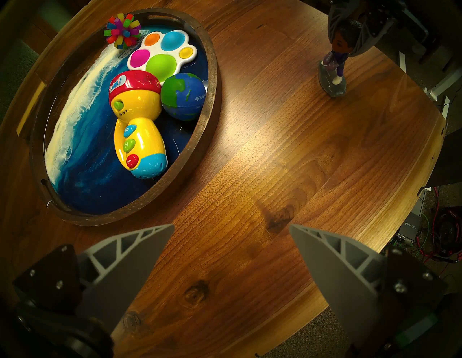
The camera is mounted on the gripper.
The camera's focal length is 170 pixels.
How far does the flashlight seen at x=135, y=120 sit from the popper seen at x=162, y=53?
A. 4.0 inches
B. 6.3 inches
B.

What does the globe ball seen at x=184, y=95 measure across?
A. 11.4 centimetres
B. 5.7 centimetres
B.

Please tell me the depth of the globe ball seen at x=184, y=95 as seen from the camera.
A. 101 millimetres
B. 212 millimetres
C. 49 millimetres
B.

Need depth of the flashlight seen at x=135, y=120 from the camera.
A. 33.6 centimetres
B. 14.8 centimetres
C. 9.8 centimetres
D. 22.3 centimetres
D.

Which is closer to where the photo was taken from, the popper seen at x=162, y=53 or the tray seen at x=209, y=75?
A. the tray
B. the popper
A.

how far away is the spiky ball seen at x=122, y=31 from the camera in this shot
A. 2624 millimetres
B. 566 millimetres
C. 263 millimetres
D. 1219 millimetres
C.

